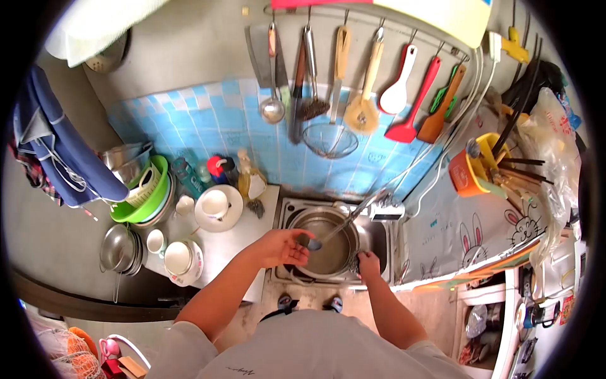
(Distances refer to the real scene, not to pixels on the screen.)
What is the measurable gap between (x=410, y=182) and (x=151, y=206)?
3.445 ft

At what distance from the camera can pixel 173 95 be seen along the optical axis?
1.495ft

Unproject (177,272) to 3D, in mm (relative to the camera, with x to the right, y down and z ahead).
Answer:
(-465, 290, 597)

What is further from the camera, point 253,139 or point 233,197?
point 233,197

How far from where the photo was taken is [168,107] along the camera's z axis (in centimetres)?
49.9

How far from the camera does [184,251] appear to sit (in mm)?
613

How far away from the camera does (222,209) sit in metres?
0.673

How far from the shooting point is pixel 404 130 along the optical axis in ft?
1.634

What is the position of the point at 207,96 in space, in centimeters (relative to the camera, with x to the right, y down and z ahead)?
(-27.4, -30.5, 48.5)

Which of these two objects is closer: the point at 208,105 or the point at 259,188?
the point at 208,105

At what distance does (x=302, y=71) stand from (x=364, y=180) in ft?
1.698

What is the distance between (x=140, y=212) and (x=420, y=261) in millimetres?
1088

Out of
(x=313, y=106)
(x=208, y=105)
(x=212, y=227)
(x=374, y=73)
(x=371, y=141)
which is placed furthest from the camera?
(x=212, y=227)

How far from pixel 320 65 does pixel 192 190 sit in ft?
2.208

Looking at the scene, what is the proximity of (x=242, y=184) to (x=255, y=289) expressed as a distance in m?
0.959

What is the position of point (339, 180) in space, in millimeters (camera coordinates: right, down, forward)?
(175, -69, 807)

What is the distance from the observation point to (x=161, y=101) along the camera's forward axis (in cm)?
46.9

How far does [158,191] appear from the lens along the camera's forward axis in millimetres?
603

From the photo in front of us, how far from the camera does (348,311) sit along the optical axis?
1329 mm

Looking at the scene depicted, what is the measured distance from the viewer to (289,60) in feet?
1.250

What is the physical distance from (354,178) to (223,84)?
1.941 feet

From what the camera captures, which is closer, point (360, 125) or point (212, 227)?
point (360, 125)

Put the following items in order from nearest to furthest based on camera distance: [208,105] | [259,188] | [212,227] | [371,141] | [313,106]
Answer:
1. [313,106]
2. [208,105]
3. [371,141]
4. [212,227]
5. [259,188]
